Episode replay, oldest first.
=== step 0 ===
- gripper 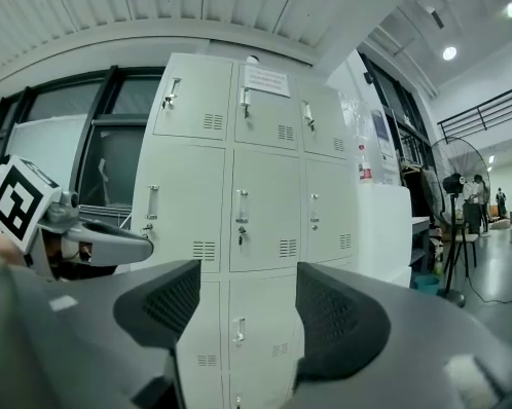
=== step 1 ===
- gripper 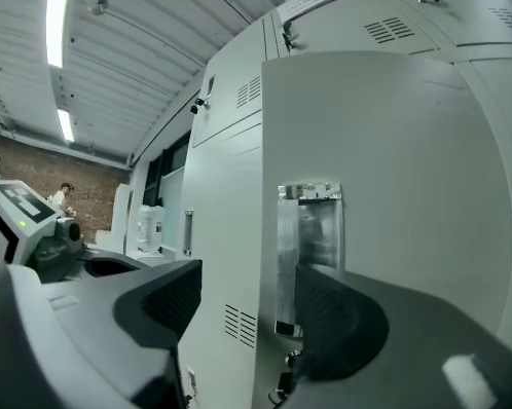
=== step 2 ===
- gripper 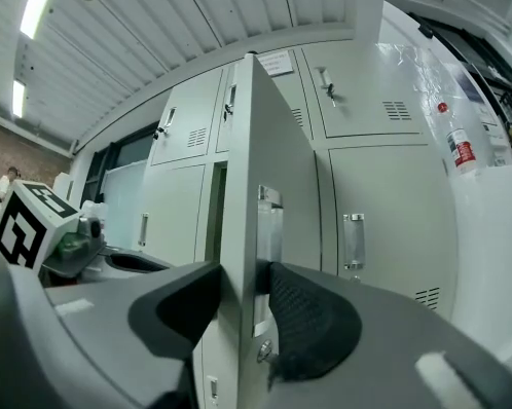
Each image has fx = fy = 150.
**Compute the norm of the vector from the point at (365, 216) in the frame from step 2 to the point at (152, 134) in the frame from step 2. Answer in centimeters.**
259.1 cm

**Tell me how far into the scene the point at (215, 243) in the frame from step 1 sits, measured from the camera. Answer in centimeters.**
28.2 cm

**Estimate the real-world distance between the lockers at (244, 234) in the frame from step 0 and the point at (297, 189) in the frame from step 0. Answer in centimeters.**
25.6 cm

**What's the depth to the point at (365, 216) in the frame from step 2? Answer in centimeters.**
27.7 cm

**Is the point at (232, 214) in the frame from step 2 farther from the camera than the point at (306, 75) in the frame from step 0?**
no

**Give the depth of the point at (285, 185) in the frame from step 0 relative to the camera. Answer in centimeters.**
56.6 cm

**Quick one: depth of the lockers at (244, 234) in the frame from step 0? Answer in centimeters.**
51.0 cm

